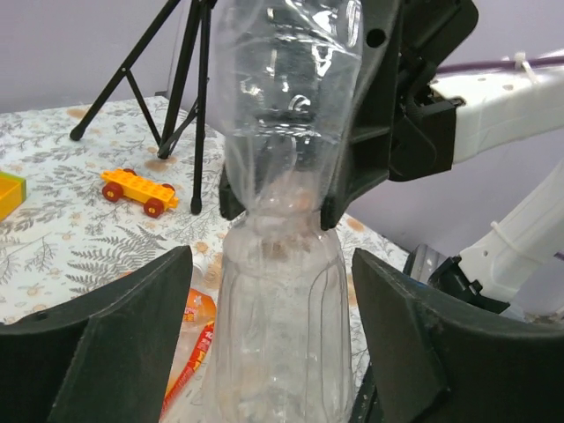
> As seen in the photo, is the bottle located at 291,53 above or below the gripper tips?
Above
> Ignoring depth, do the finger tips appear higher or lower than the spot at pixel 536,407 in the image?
Higher
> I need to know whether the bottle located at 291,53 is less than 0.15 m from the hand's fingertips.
Yes
